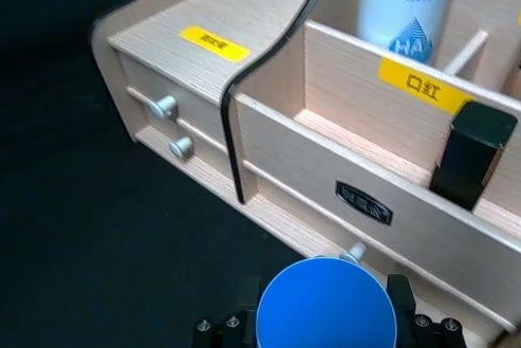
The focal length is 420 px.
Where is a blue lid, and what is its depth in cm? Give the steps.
Pixel: (324, 318)
Edge pixels: (256, 319), (394, 316)
Size in the image = sqrt((394 - 256)**2 + (319 - 316)**2) = 138 px
Actual size ~ 4.6 cm
Depth = focal length * actual size / size in the image = 420 * 4.6 / 138 = 14.0 cm
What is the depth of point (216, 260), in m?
0.243
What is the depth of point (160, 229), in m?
0.258
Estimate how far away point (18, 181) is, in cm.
28.6
